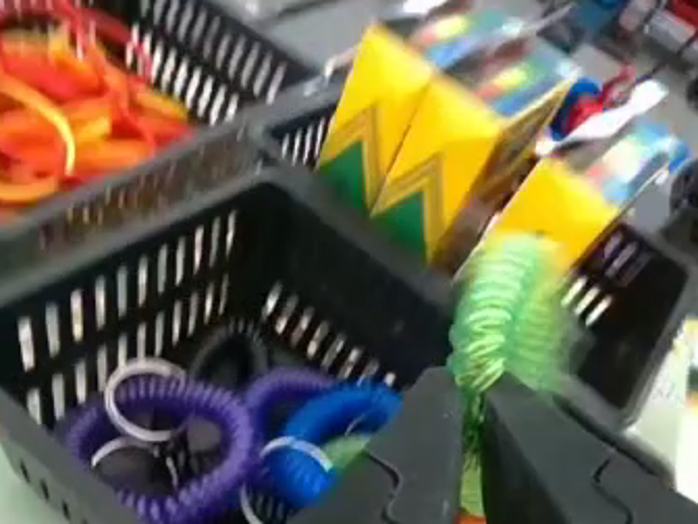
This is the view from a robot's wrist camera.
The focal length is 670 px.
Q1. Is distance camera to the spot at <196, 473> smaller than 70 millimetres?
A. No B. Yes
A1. A. No

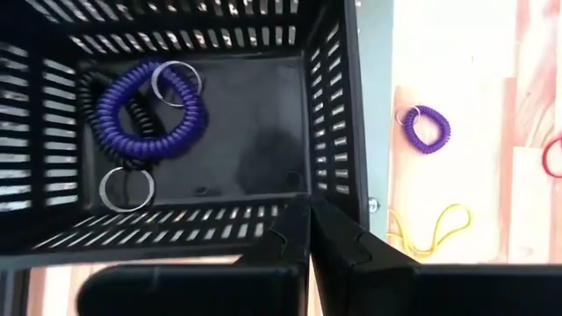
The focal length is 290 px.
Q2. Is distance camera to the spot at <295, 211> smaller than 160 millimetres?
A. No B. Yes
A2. B. Yes

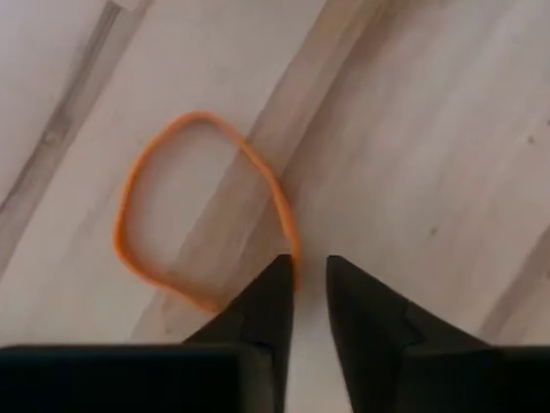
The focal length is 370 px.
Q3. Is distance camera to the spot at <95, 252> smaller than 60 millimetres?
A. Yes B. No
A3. B. No

